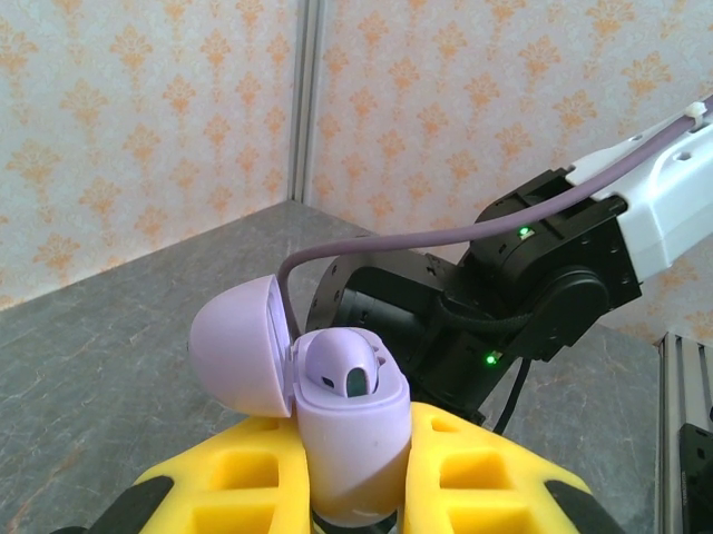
Determine whether the surface at (569,433) is positioned at a distance of less than 290 millimetres from the camera. Reply YES or NO.
Answer: NO.
What's the depth to the open lavender case at (350,439) in millimeters? Roughly is fine.
Answer: ~68 millimetres.
Say whether the surface at (64,444) sits closer to the lens than the surface at (281,94) does. Reply YES or NO.
Answer: YES.
Report the depth value at the surface at (570,53). (Unit: millimeters) Roughly is fine.
Answer: ~614 millimetres.
In this picture, how far from the camera is the surface at (47,179) in millimeters? Roughly is fine.
Answer: ~540 millimetres.
Given 100 millimetres, is the surface at (425,269) nearer the camera than that? Reply YES or NO.
Answer: NO.
